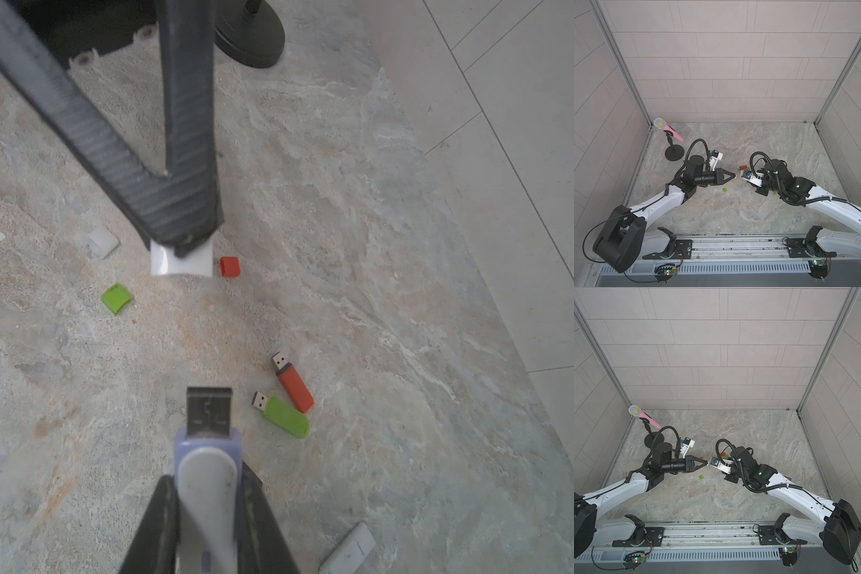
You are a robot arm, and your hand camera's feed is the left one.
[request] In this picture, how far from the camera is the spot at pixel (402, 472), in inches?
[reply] 13.7 inches or so.
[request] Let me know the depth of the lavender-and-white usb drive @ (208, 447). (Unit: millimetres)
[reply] I'd estimate 78 millimetres.
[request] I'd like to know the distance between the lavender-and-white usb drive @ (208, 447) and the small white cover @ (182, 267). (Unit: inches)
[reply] Somewhere around 1.7 inches.
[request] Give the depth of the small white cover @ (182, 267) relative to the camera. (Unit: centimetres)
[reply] Maybe 7.9 centimetres.
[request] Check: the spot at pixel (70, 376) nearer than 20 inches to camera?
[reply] yes
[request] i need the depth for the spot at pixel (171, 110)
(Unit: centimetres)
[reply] Somewhere near 6.8 centimetres.
